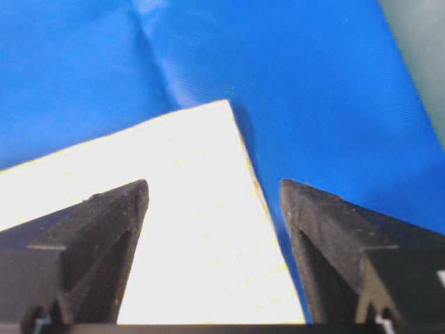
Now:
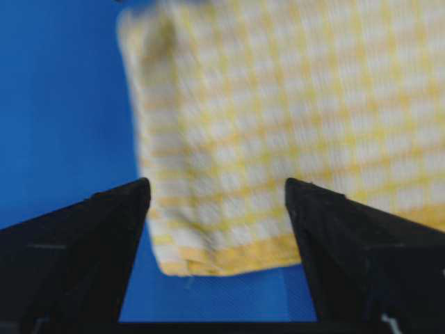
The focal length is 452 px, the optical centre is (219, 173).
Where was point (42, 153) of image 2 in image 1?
out of view
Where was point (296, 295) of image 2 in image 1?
out of view
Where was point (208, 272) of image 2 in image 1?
out of view
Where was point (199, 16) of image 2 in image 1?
out of view
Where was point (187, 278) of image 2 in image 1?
out of view
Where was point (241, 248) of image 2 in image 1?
out of view
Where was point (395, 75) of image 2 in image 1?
out of view
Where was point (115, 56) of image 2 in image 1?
out of view
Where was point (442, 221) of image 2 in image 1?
out of view
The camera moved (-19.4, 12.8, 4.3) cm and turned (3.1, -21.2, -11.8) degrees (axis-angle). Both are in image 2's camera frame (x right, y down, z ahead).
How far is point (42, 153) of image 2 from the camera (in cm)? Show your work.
Match in image 1: out of view, so can't triangulate
Depth ≈ 26.3 cm
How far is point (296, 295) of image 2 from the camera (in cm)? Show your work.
Match in image 1: out of view, so can't triangulate
Depth ≈ 21.1 cm
